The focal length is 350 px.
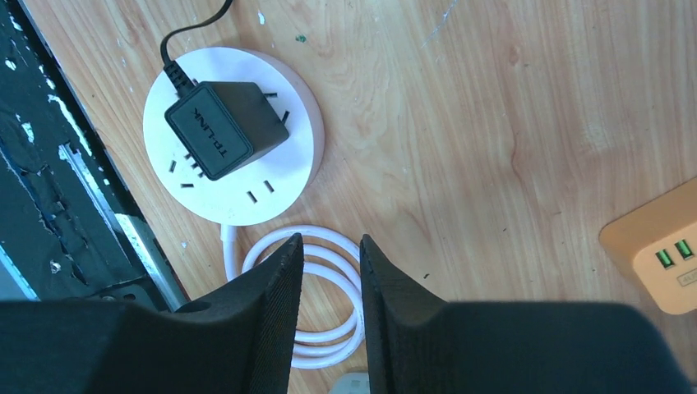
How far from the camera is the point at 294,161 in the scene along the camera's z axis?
0.636ft

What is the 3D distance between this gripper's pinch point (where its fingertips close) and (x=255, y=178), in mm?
74

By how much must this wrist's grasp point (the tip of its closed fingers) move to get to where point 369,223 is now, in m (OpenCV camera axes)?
(0.022, -0.001, 0.083)

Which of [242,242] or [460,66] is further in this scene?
[242,242]

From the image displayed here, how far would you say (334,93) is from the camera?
0.208m

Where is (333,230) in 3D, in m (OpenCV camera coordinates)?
(-0.008, 0.023, 0.237)

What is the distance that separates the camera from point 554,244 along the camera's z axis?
8.66 inches

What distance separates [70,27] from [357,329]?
0.268 metres

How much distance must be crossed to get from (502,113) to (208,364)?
7.74 inches

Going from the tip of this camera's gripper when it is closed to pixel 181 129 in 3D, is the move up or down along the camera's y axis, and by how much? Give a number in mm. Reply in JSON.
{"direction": "up", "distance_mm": 47}

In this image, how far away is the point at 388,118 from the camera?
0.209 metres

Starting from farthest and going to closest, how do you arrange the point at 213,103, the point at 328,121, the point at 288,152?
the point at 328,121, the point at 288,152, the point at 213,103

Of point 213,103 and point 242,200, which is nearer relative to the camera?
point 213,103

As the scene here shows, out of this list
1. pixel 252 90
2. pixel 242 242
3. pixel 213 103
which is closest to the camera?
pixel 213 103

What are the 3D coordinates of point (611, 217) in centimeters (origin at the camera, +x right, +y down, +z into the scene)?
(16.0, 1.3, 21.0)

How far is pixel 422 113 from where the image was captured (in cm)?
20.5

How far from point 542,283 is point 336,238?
138 millimetres

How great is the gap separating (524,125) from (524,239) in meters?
0.072

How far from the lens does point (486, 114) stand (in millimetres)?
201

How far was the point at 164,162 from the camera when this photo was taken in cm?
20.5

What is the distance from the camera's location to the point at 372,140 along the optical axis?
21.5 centimetres

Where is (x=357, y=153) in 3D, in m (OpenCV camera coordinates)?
(0.008, -0.026, 0.218)

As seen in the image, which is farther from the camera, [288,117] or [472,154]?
[472,154]

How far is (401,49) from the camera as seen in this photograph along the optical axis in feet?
0.642

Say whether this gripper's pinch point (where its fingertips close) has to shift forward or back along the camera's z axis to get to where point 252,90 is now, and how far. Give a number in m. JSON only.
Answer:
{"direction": "forward", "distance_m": 0.023}

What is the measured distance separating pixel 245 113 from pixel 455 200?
13.6 centimetres

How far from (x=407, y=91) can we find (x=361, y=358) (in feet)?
0.648
